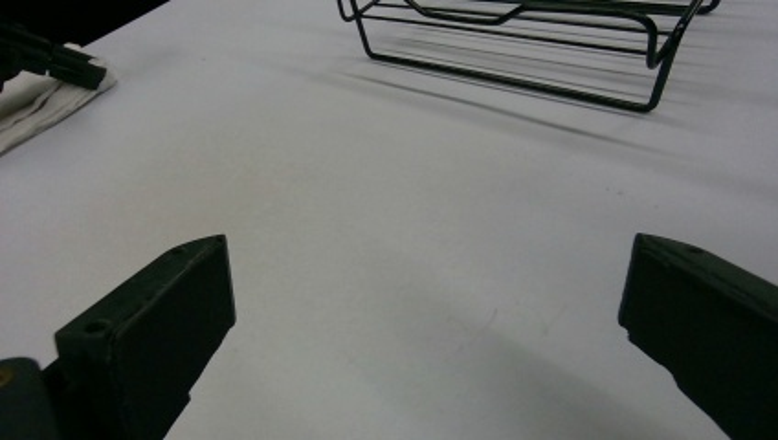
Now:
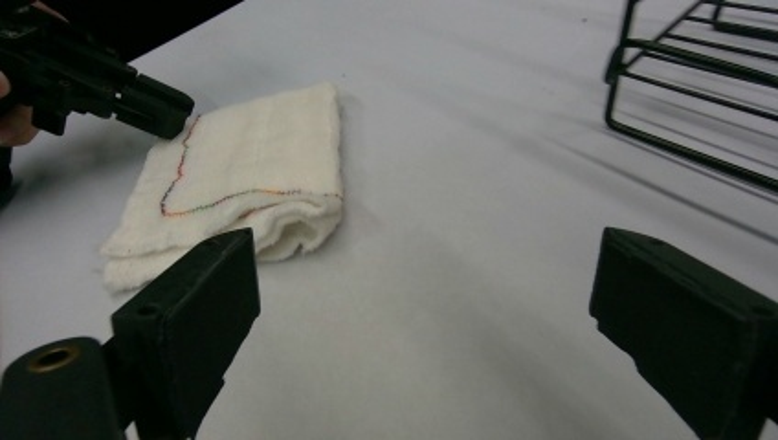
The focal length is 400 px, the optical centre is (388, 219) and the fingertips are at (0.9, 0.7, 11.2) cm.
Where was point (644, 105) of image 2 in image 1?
[396, 43]
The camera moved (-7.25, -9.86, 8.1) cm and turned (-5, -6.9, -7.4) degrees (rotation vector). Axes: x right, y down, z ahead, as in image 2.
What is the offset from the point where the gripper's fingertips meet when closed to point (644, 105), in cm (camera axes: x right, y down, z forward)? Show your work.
Match in image 1: (396, 43)
Lens distortion: small
Corrected for the turn = (396, 43) rotated by (5, 6.9, 7.4) degrees = (472, 3)
Disparity in x = 472 - 644 = -172 px
Pixels from centre = 472 - 388 = 84 px
Depth = (focal length × move right - pixels from centre × move ahead) / disparity = (400 × (-7.25) - 84 × 8.1) / (-172) = (-2900 - 680.4) / (-172) = -3580.4 / (-172) = 20.8 cm
Right of the camera ≈ 13.5 cm
Down from the camera ≈ -6.0 cm
From the fingertips = (right, down, depth) - fingertips = (13.5, -6.0, 20.8) - (0.9, 0.7, 11.2) = (12.6, -6.7, 9.6) cm
Would the fingertips close on that exact spot? no
